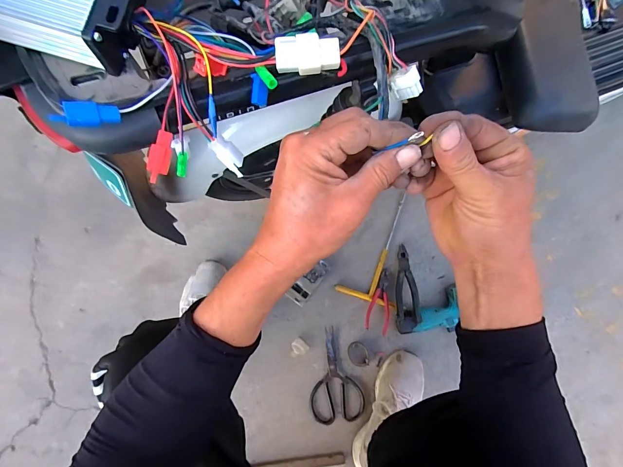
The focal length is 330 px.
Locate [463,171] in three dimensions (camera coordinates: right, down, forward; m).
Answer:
(0.102, -0.042, 0.219)

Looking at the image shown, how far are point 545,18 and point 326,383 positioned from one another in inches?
30.48

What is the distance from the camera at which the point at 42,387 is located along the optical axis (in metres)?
0.740

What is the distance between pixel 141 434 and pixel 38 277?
78.5cm

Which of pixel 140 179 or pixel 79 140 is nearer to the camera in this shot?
pixel 79 140

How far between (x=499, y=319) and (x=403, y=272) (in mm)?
523

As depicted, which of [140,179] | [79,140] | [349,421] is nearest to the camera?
[79,140]

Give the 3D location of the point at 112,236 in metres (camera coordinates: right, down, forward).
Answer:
(-0.498, 0.007, 0.816)

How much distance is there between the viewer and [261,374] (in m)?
0.771

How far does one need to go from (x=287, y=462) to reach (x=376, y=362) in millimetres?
299

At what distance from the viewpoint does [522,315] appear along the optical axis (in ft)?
0.822

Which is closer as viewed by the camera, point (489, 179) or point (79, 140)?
point (489, 179)

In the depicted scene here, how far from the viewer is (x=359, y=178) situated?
221 mm

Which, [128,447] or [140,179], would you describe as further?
[140,179]

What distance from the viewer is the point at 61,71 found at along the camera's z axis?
23.6 cm

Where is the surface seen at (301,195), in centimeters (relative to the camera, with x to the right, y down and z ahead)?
(-0.7, -2.4, 21.0)

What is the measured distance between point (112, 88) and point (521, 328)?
1.169 feet

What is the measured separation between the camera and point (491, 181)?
0.727ft

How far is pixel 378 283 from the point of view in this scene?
78.5 centimetres

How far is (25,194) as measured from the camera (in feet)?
2.708

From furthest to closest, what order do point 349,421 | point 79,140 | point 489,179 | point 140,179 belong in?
point 349,421
point 140,179
point 79,140
point 489,179

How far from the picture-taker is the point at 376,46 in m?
0.250

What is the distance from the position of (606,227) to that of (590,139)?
0.711 ft
